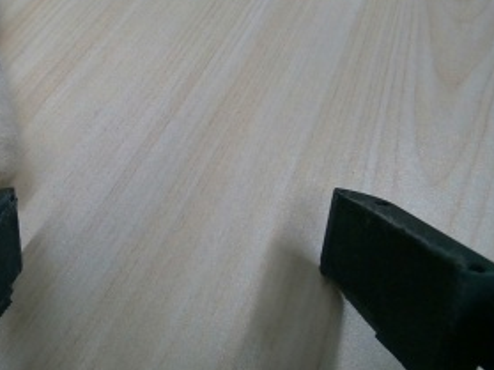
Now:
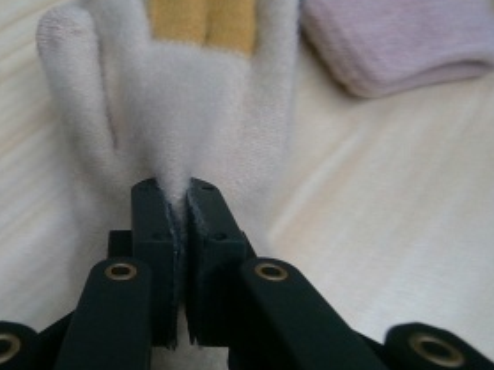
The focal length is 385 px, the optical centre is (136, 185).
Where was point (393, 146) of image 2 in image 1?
out of view
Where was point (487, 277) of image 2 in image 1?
[196, 5]
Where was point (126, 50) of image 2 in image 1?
out of view
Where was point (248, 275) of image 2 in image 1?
on the gripper
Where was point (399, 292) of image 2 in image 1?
[121, 32]
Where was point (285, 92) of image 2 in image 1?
out of view
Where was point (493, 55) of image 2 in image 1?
out of view
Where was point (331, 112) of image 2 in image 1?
out of view
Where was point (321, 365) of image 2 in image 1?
on the gripper
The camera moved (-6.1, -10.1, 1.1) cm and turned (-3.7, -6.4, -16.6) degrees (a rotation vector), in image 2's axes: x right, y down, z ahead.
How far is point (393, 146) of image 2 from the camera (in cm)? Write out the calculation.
Match in image 1: out of view, so can't triangulate
Estimated depth: about 15.4 cm
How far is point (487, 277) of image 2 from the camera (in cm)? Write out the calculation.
Match in image 1: (196, 5)
Lens distortion: small
Corrected for the turn = (196, 5) rotated by (3.7, 6.4, 16.6) degrees = (300, 1)
Disparity in y = 1 - 277 = -276 px
Pixels from centre = 1 - 185 = -184 px
Depth = (focal length * move down - pixels from centre * move ahead) / disparity = (385 * (-10.1) - (-184) * 1.1) / (-276) = (-3888.5 - (-202.4)) / (-276) = -3686.1 / (-276) = 13.4 cm
